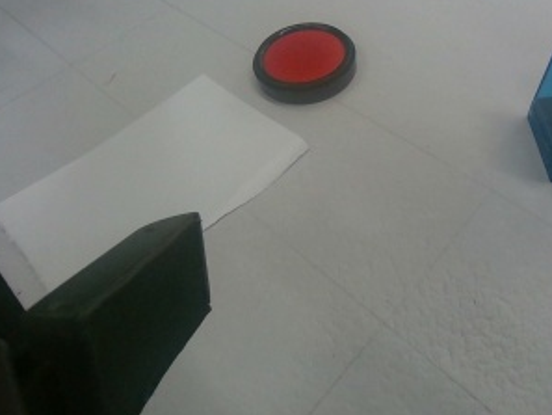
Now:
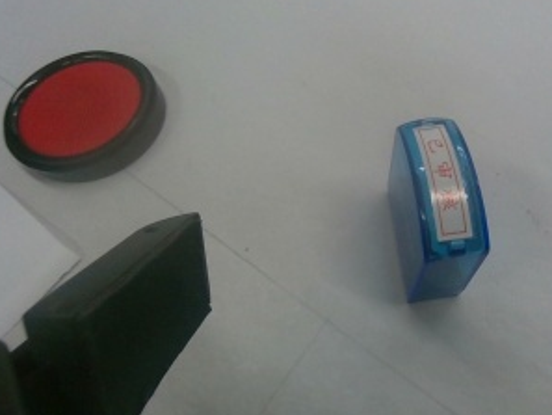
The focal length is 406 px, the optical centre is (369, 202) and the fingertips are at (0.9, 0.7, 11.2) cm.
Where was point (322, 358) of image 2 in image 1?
[491, 212]
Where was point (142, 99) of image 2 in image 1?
[346, 53]
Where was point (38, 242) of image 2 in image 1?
[279, 137]
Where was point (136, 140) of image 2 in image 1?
[341, 79]
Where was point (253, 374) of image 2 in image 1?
[442, 219]
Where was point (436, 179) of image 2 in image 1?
out of view
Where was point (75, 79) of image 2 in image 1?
[300, 38]
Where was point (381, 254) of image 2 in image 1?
[527, 153]
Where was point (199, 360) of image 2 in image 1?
[401, 209]
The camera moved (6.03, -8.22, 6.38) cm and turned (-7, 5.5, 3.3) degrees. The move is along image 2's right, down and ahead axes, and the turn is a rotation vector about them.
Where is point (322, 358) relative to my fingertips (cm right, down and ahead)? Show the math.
Match in image 1: (491, 212)
Lens distortion: small
Without the rotation = (491, 212) rotated by (7, -5.5, -3.3) degrees = (449, 157)
Shift in y = 157 - 358 = -201 px
Pixels from centre = 157 - 202 = -45 px
Depth = (focal length * move down - pixels from centre * move ahead) / shift = (406 * (-8.22) - (-45) * 6.38) / (-201) = (-3337.32 - (-287.1)) / (-201) = -3050.22 / (-201) = 15.2 cm
Right of the camera = (x - centre x) * depth / focal length = (322 - 369) * 15.2 / 406 = -1.8 cm
Down from the camera = (y - centre y) * depth / focal length = (358 - 202) * 15.2 / 406 = 5.8 cm
From the fingertips = (right, down, depth) - fingertips = (-1.8, 5.8, 15.2) - (0.9, 0.7, 11.2) = (-2.7, 5.1, 4.0) cm
Between the fingers? no
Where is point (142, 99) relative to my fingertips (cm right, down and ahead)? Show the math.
Match in image 1: (346, 53)
Lens distortion: small
Without the rotation = (346, 53) rotated by (7, -5.5, -3.3) degrees = (294, -5)
Shift in x = 294 - 142 = 152 px
Pixels from centre = 294 - 369 = -75 px
Depth = (focal length * move right - pixels from centre * move ahead) / shift = (406 * 6.03 - (-75) * 6.38) / 152 = (2448.18 - (-478.5)) / 152 = 2926.68 / 152 = 19.3 cm
Right of the camera = (x - centre x) * depth / focal length = (142 - 369) * 19.3 / 406 = -10.8 cm
Down from the camera = (y - centre y) * depth / focal length = (99 - 202) * 19.3 / 406 = -4.9 cm
From the fingertips = (right, down, depth) - fingertips = (-10.8, -4.9, 19.3) - (0.9, 0.7, 11.2) = (-11.7, -5.6, 8.1) cm
Between the fingers? no
